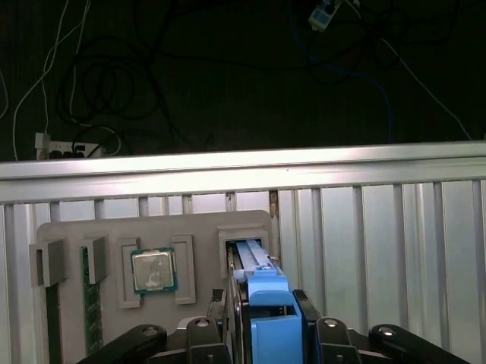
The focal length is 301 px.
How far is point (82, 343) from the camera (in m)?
0.260
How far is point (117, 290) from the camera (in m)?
0.262
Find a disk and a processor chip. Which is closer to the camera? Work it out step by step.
Disk: at (258, 273), depth: about 14.2 cm
Processor chip: at (154, 270), depth: about 25.2 cm
Compare the depths: 14.2 < 25.2
Closer: disk
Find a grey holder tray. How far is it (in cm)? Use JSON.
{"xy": [105, 232], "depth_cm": 26.1}
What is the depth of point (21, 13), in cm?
108.6
